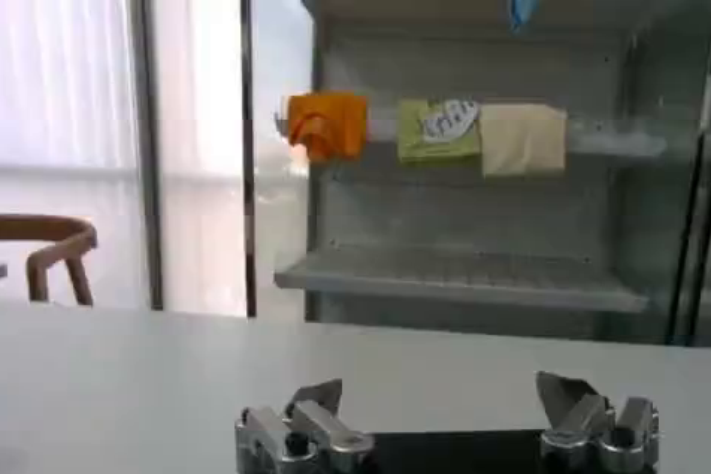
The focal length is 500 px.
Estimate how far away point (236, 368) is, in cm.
50.9
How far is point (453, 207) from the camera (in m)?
1.516
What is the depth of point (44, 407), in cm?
41.1
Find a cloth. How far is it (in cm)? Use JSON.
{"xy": [523, 129], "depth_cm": 111.1}
